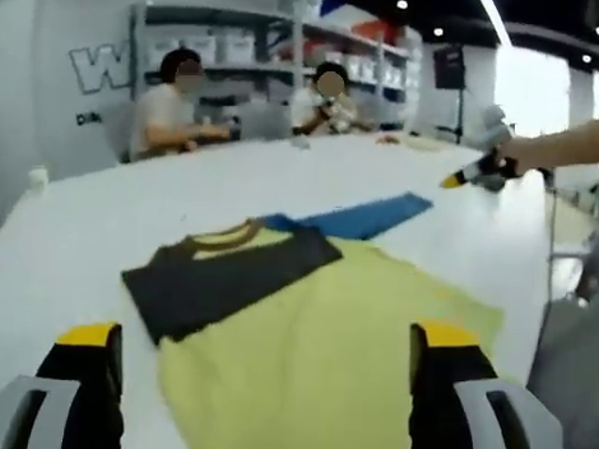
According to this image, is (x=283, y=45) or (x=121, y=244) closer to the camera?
(x=121, y=244)

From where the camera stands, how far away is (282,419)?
0.605ft

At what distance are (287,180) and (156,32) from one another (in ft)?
8.057

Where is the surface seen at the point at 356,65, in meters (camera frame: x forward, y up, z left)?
(2.974, 1.982, -0.778)

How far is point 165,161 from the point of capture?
0.892 meters

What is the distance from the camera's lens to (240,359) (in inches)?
9.31

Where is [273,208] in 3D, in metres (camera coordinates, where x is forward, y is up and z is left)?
(0.562, 0.033, 0.054)

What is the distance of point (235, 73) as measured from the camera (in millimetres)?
2608

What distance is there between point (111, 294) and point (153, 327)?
10.3 centimetres

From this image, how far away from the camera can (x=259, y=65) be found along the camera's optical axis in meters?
2.081

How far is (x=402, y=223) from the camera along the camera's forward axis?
20.69 inches

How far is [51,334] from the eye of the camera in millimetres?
200

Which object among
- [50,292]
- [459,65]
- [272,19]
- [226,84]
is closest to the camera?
[50,292]

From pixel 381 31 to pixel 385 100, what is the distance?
65.23 inches

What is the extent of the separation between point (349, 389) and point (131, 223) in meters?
0.474

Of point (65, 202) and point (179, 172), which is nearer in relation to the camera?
point (65, 202)

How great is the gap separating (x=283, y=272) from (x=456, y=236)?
1.193 ft

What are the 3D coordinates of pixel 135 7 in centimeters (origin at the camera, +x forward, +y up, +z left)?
(159.8, 208.2, 149.6)

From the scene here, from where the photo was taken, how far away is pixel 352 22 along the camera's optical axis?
11.473ft

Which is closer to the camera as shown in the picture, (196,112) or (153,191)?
(153,191)

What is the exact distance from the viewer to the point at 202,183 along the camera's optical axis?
0.683m

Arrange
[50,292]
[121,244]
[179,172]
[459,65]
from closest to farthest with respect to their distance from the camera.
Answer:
[50,292], [121,244], [179,172], [459,65]

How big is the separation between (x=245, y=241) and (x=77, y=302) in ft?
0.905
